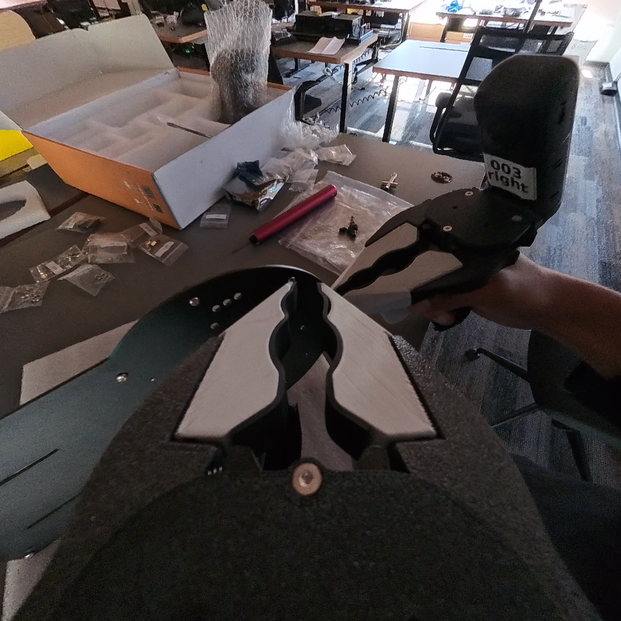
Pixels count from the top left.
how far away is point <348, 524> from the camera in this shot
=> 0.045 m
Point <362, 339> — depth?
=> 0.094 m
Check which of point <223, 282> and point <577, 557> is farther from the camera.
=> point <577, 557>
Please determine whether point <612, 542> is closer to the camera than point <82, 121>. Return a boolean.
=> true
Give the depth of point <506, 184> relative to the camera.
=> 0.183 m
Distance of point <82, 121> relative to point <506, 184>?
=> 0.641 m
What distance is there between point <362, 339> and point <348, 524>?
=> 0.057 m
